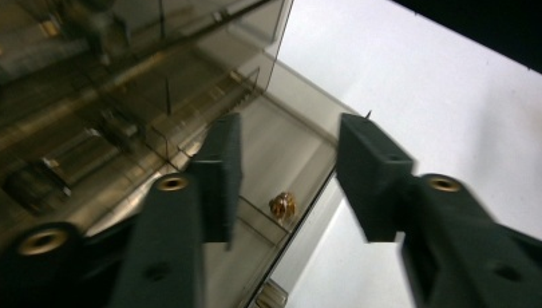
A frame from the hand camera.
Depth check: which is nearer the camera, the spot at (479, 71) or the small gold knob at pixel (284, 204)? Tell me briefly.
The small gold knob at pixel (284, 204) is the nearer one.
From where this photo was taken, how far away is the spot at (169, 153) (cm)? Roughly is fine. Tell me briefly.
The spot at (169, 153) sits about 14 cm away.
Is the spot at (325, 7) more remote from the camera than the spot at (463, 137)? (Y/N)
Y
Along the viewing direction, how far away is the spot at (510, 161) (cm)? Roughly is fine. Tell me briefly.
21 cm or so.
what depth is the spot at (126, 134) at
I need it in cm. Roughly is fine. Tell me briefly.
Somewhere near 9 cm.
